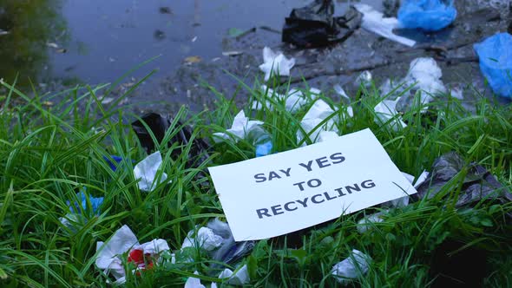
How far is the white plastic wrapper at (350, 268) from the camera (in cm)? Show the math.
Edge pixels: (336, 280), (366, 255)
Physical size ≈ 12.7 cm
Apparent size = √((366 - 336)² + (280 - 255)²) = 39 px
Focal length ≈ 560 px
Depth = focal length × physical size / apparent size = 560 × 12.7 / 39 = 182.4 cm
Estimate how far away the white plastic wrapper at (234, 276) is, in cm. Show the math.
Edge pixels: (218, 277), (248, 271)
Physical size ≈ 9.6 cm
Apparent size = √((248 - 218)² + (277 - 271)²) = 31 px
Depth = focal length × physical size / apparent size = 560 × 9.6 / 31 = 173.4 cm
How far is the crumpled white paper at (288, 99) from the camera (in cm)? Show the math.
Edge pixels: (260, 89), (319, 92)
Physical size ≈ 28.9 cm
Apparent size = √((319 - 260)² + (92 - 89)²) = 59 px
Depth = focal length × physical size / apparent size = 560 × 28.9 / 59 = 274.3 cm
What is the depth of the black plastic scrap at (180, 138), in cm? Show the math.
Edge pixels: (131, 124), (207, 153)
Physical size ≈ 34.9 cm
Apparent size = √((207 - 131)² + (153 - 124)²) = 81 px
Depth = focal length × physical size / apparent size = 560 × 34.9 / 81 = 241.3 cm
